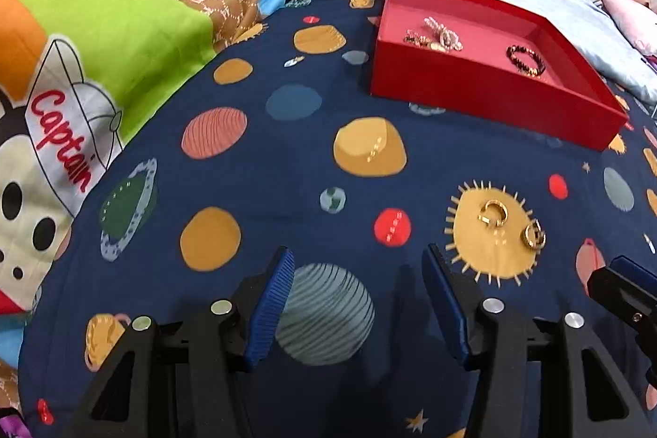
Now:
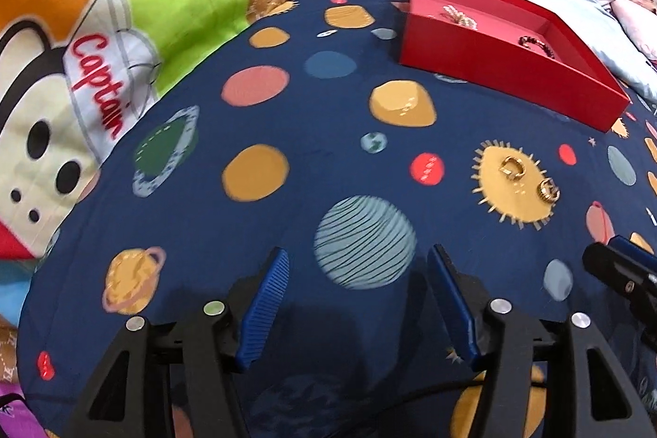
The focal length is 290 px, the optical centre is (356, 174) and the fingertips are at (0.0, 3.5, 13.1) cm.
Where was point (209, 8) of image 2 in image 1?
[167, 46]
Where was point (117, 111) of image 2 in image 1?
[83, 164]
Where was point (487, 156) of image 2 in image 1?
[464, 203]
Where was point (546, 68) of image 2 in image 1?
[535, 91]
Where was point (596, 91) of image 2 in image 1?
[591, 109]
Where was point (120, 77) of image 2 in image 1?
[81, 132]
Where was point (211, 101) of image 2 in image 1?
[171, 152]
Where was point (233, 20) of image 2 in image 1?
[199, 51]
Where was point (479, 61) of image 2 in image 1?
[458, 86]
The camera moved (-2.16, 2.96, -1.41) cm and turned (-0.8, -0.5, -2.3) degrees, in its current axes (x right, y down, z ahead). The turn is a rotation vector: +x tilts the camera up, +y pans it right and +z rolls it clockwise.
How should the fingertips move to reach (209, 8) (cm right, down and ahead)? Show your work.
Match in image 1: (167, 46)
Lens distortion: too large to triangulate
Depth by eye ≈ 20.0 cm
Right of the camera ≈ -12.9 cm
Down from the camera ≈ -14.6 cm
From the fingertips = (right, down, depth) - fingertips = (-12.9, -14.6, 20.0) - (0.0, 3.5, 13.1) = (-12.9, -18.1, 6.9) cm
Between the fingers? no
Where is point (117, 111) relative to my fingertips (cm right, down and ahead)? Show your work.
Match in image 1: (83, 164)
Lens distortion: too large to triangulate
Depth by eye ≈ 15.5 cm
Right of the camera ≈ -17.5 cm
Down from the camera ≈ -4.7 cm
From the fingertips = (right, down, depth) - fingertips = (-17.5, -4.7, 15.5) - (0.0, 3.5, 13.1) = (-17.5, -8.2, 2.4) cm
Between the fingers? no
